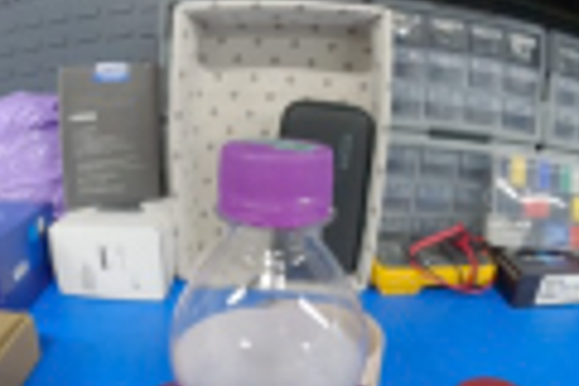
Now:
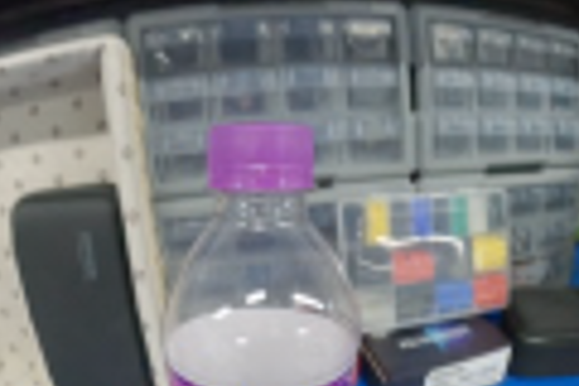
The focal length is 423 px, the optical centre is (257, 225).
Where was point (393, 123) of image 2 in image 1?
[530, 107]
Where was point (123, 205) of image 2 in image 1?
[380, 120]
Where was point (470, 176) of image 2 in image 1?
[573, 155]
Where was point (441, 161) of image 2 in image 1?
[556, 140]
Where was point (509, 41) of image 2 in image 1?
out of view
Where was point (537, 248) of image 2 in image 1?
out of view
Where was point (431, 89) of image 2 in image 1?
[556, 89]
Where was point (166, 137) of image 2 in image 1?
hidden
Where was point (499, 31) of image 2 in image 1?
out of view
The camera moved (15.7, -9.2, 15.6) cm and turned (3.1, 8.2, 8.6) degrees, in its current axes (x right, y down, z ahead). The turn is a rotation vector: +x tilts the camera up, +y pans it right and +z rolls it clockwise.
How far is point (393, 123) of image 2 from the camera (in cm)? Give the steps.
In image 1: (530, 107)
Lens distortion: too large to triangulate
Depth by eye ≈ 41.1 cm
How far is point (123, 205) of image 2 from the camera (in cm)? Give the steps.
In image 1: (380, 120)
Lens distortion: too large to triangulate
Depth by eye ≈ 31.4 cm
